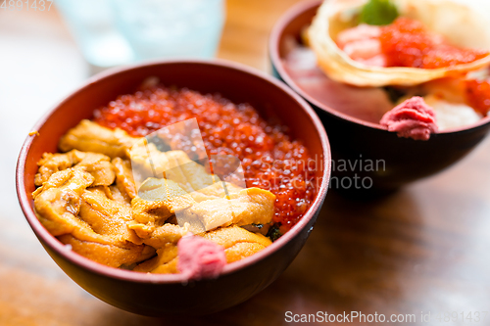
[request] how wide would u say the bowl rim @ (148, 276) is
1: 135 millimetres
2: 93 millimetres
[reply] 1: 135 millimetres
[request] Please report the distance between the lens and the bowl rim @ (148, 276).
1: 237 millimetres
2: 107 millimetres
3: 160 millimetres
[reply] 1: 237 millimetres
